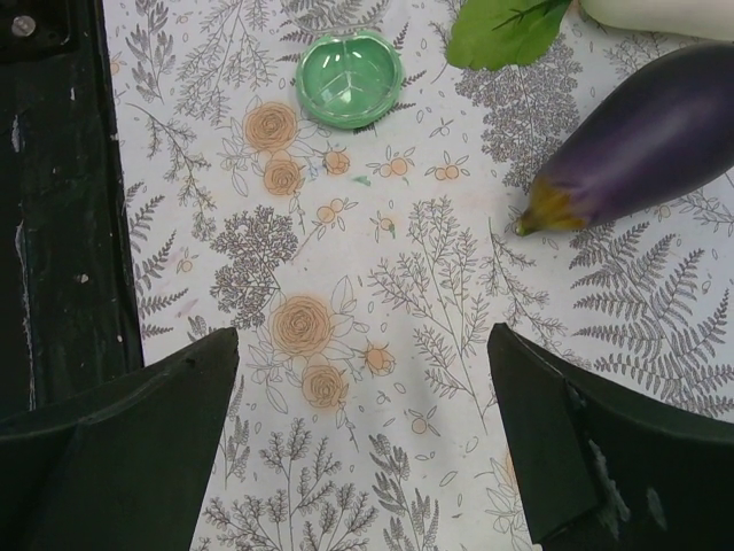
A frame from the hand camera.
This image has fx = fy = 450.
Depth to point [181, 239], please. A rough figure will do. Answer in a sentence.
Point [181, 239] appears at a camera distance of 0.31 m.
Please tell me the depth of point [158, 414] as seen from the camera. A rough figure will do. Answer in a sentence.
In this image, the depth of point [158, 414] is roughly 0.09 m.
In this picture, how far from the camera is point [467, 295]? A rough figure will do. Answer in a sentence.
Relative to the camera, point [467, 295] sits at a depth of 0.29 m.
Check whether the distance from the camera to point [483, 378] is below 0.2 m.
no
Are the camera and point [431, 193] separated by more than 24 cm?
yes
